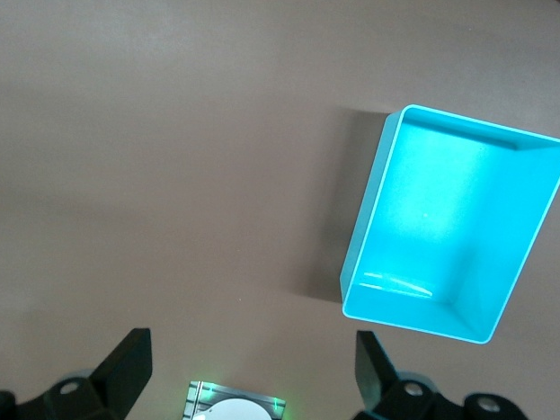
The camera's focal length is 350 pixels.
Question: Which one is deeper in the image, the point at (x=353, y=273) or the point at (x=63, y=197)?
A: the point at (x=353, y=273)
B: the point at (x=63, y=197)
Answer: B: the point at (x=63, y=197)

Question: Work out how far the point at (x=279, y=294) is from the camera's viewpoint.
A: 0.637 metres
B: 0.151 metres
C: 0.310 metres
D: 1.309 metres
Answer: A: 0.637 metres

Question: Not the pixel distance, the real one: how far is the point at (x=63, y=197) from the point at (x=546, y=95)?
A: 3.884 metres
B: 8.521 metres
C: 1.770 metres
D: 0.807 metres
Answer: D: 0.807 metres

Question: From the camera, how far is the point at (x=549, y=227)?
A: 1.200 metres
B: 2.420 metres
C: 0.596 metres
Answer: C: 0.596 metres

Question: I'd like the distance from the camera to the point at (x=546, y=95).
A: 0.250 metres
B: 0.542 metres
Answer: B: 0.542 metres

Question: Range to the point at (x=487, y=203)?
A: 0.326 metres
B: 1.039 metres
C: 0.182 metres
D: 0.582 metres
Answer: D: 0.582 metres

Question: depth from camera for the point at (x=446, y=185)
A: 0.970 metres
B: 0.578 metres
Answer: B: 0.578 metres

